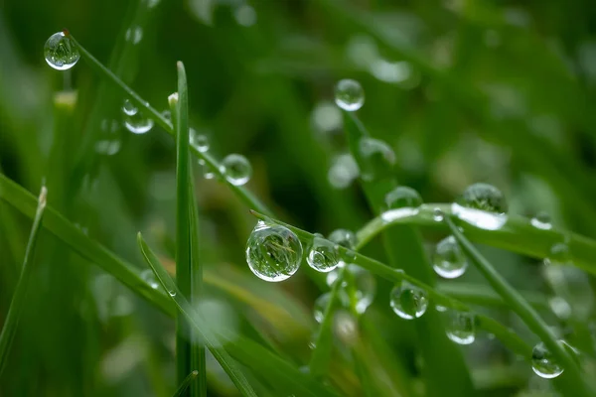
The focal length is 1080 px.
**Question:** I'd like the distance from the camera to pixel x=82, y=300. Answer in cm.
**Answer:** 6.7 centimeters

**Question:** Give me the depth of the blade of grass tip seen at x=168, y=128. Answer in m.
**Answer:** 0.055 meters

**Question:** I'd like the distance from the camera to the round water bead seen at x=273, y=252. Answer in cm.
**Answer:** 5.1 centimeters

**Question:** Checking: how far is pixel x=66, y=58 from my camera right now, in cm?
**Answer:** 5.5 centimeters

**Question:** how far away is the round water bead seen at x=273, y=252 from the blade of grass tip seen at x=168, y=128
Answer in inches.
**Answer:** 0.4 inches

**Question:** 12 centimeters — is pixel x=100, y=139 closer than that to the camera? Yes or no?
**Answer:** yes

